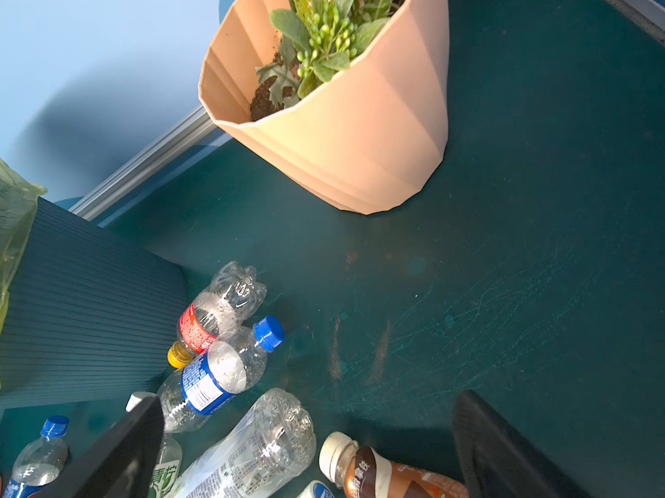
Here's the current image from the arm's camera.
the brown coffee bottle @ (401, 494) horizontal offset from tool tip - Right 7.0 cm
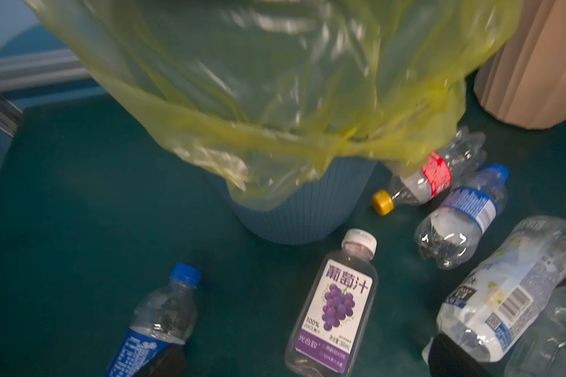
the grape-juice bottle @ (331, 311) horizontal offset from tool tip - Right 3.2 cm
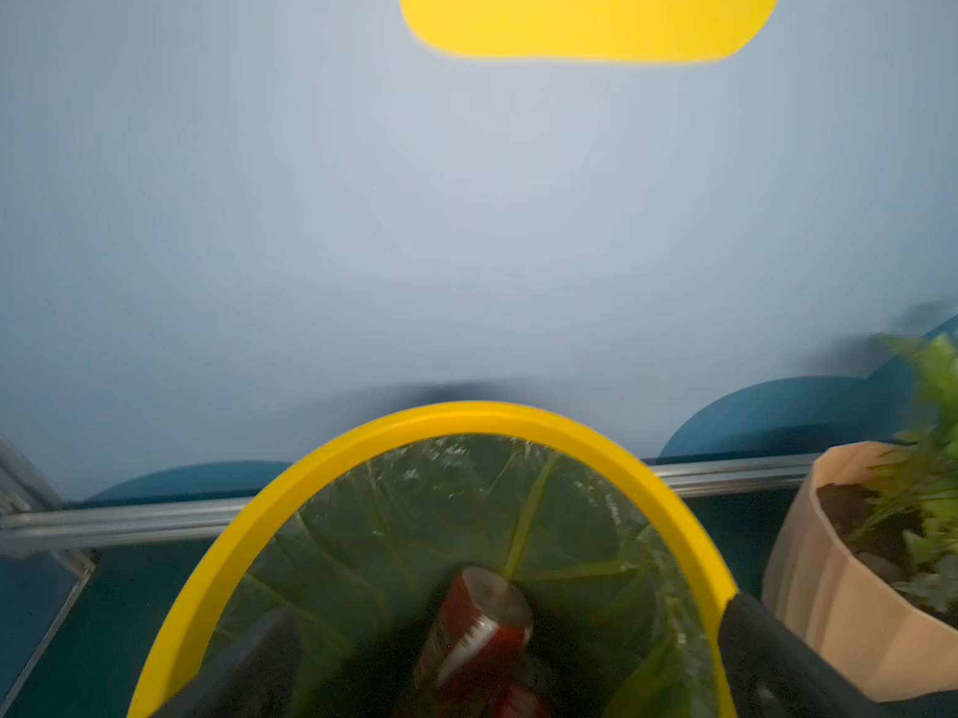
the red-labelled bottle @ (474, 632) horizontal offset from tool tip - Left 1.6 cm
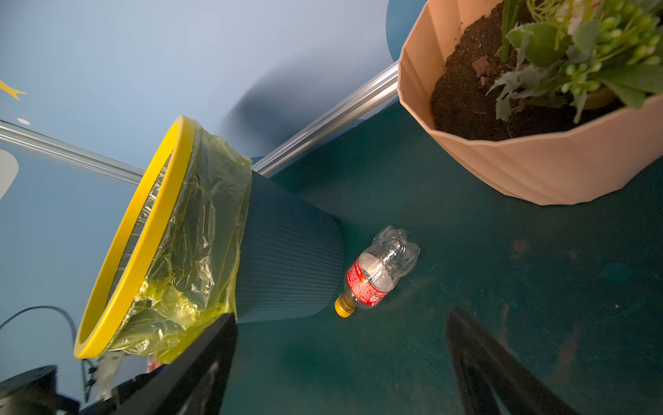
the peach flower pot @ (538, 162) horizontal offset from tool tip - Right 13.3 cm
